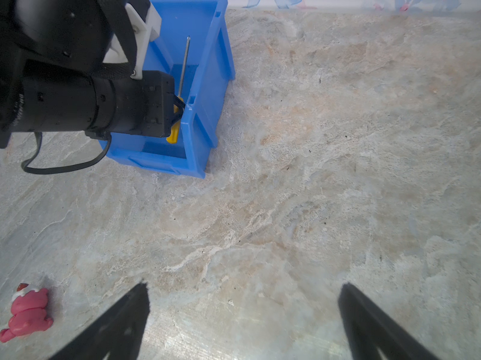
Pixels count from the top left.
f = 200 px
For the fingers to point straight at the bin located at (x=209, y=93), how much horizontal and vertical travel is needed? I'd say 5.3 cm left and 5.8 cm up.
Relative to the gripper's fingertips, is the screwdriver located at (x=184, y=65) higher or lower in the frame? In the frame, the screwdriver located at (x=184, y=65) appears higher than the gripper's fingertips.
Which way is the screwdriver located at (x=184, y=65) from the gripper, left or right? Going by the photo, left.
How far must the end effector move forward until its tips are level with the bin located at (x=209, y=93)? Roughly 25.9 cm.
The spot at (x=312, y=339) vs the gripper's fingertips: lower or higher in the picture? The spot at (x=312, y=339) is lower in the picture.
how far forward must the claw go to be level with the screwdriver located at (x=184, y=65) Roughly 33.4 cm ahead of the tips.
